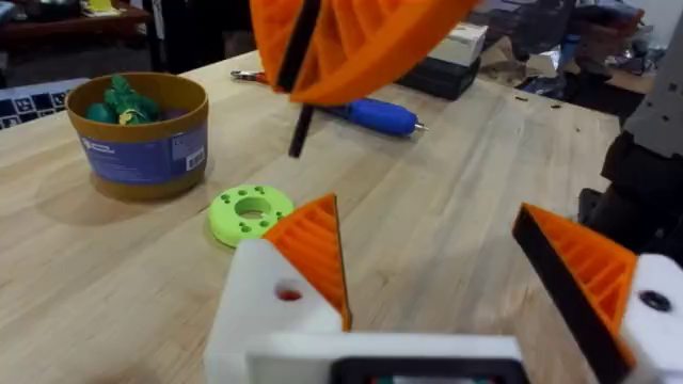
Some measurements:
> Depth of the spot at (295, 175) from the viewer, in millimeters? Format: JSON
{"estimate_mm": 502}
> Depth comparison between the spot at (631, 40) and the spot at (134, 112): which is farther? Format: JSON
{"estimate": "spot at (631, 40)"}
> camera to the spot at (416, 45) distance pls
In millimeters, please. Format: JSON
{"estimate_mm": 99}
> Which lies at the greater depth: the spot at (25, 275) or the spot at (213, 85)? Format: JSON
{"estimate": "spot at (213, 85)"}
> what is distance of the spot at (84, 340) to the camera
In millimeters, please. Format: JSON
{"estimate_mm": 293}
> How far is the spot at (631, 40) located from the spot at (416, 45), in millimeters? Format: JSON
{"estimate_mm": 1889}
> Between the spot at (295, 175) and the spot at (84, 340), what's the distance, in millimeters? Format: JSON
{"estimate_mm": 284}
